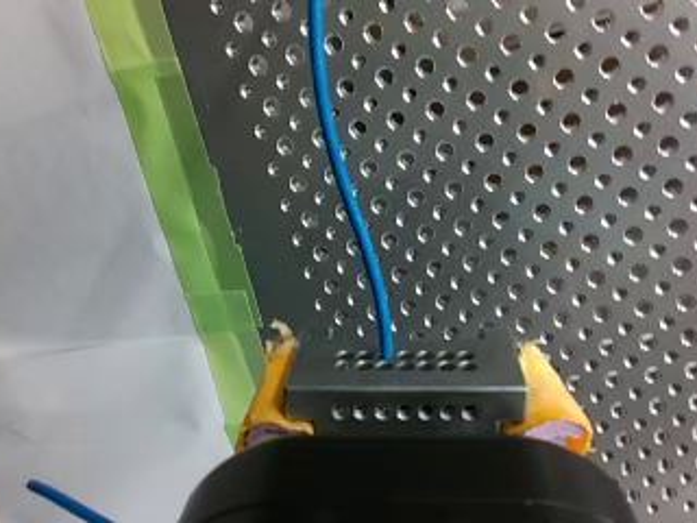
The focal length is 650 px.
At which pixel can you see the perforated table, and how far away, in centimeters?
(637, 219), 31.1 centimeters

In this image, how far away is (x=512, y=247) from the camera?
0.332 meters

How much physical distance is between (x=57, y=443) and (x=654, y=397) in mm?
408

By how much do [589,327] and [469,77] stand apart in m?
0.144

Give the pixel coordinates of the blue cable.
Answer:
(351, 205)

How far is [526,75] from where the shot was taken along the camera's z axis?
29.8 centimetres

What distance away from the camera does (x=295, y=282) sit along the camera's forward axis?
373 millimetres

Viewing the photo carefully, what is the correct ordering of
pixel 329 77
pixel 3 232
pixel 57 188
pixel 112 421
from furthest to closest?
pixel 112 421 > pixel 3 232 > pixel 57 188 > pixel 329 77

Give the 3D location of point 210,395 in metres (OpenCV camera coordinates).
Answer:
(-0.088, 0.086, 0.424)

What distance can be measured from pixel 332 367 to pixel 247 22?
0.825ft

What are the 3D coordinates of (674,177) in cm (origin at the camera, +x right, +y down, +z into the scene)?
(15.2, -3.9, 29.9)

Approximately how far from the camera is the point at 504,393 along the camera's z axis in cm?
10.5

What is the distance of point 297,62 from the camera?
1.065 feet

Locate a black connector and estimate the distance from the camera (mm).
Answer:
(406, 397), 106 mm

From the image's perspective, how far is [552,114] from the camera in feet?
0.992

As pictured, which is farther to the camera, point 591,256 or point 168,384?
point 168,384

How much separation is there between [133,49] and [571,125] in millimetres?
220

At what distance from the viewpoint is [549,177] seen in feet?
1.030

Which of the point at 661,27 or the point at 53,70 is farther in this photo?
the point at 53,70

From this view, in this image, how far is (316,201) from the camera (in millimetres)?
351
